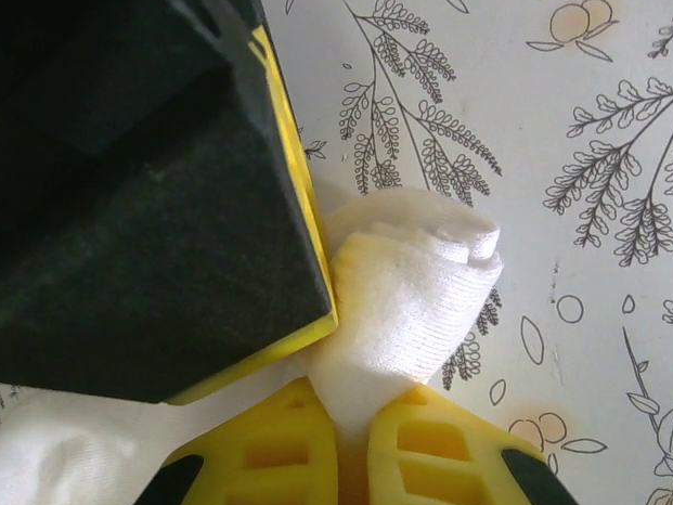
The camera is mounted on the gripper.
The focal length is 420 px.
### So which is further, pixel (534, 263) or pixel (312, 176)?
pixel (312, 176)

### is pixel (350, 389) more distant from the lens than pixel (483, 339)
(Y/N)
N.

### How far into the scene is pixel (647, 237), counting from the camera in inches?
3.6

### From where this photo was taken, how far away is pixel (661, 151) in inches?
3.6

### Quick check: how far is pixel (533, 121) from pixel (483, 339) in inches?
2.2

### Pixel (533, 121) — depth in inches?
4.0

